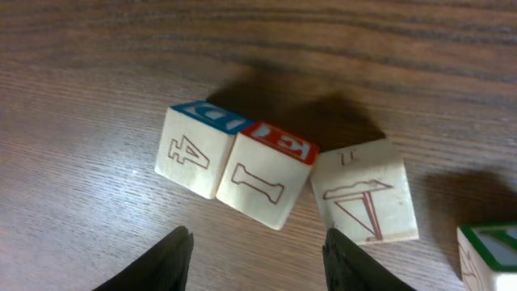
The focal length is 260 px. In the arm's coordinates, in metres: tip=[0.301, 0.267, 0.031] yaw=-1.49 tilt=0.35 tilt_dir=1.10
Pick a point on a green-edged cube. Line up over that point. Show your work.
Green-edged cube: pixel (489, 255)
Going straight down, the gripper lands at: (263, 227)
Offset right in the image ≈ 0.079 m
Offset up in the image ≈ -0.001 m
Image right, in the arm's axes = (cos(yaw), sin(yaw)) = (cos(-1.49), sin(-1.49)) = (0.081, -0.997)
Image up, in the arm's axes = (-sin(yaw), cos(yaw)) = (0.997, 0.081)
Move = offset right × image right + offset up × image up = 0.079 × (0.081, -0.997) + (-0.001) × (0.997, 0.081) = (0.005, -0.079) m
Goal = tip + move = (0.301, 0.267) + (0.005, -0.079) = (0.306, 0.188) m
Length of the move = √(0.005² + (-0.079)²) = 0.079 m
Lined up already (within 0.02 m)? 0.079 ≥ 0.02, so no
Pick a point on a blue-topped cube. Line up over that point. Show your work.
Blue-topped cube: pixel (198, 149)
Going straight down, the gripper lands at: (263, 227)
Offset right in the image ≈ -0.027 m
Offset up in the image ≈ 0.029 m
Image right, in the arm's axes = (cos(yaw), sin(yaw)) = (cos(-1.49), sin(-1.49)) = (0.081, -0.997)
Image up, in the arm's axes = (-sin(yaw), cos(yaw)) = (0.997, 0.081)
Move = offset right × image right + offset up × image up = -0.027 × (0.081, -0.997) + 0.029 × (0.997, 0.081) = (0.027, 0.029) m
Goal = tip + move = (0.301, 0.267) + (0.027, 0.029) = (0.328, 0.296) m
Length of the move = √(0.027² + 0.029²) = 0.040 m
Lined up already (within 0.02 m)? 0.040 ≥ 0.02, so no
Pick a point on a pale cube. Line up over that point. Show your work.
Pale cube: pixel (367, 194)
Going straight down, the gripper lands at: (263, 227)
Offset right in the image ≈ 0.037 m
Offset up in the image ≈ 0.019 m
Image right, in the arm's axes = (cos(yaw), sin(yaw)) = (cos(-1.49), sin(-1.49)) = (0.081, -0.997)
Image up, in the arm's axes = (-sin(yaw), cos(yaw)) = (0.997, 0.081)
Move = offset right × image right + offset up × image up = 0.037 × (0.081, -0.997) + 0.019 × (0.997, 0.081) = (0.022, -0.035) m
Goal = tip + move = (0.301, 0.267) + (0.022, -0.035) = (0.323, 0.232) m
Length of the move = √(0.022² + (-0.035)²) = 0.041 m
Lined up already (within 0.02 m)? 0.041 ≥ 0.02, so no
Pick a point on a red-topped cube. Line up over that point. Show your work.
Red-topped cube: pixel (265, 175)
Going straight down, the gripper lands at: (263, 227)
Offset right in the image ≈ 0.001 m
Offset up in the image ≈ 0.022 m
Image right, in the arm's axes = (cos(yaw), sin(yaw)) = (cos(-1.49), sin(-1.49)) = (0.081, -0.997)
Image up, in the arm's axes = (-sin(yaw), cos(yaw)) = (0.997, 0.081)
Move = offset right × image right + offset up × image up = 0.001 × (0.081, -0.997) + 0.022 × (0.997, 0.081) = (0.022, 0.001) m
Goal = tip + move = (0.301, 0.267) + (0.022, 0.001) = (0.323, 0.268) m
Length of the move = √(0.022² + 0.001²) = 0.022 m
Lined up already (within 0.02 m)? 0.022 ≥ 0.02, so no
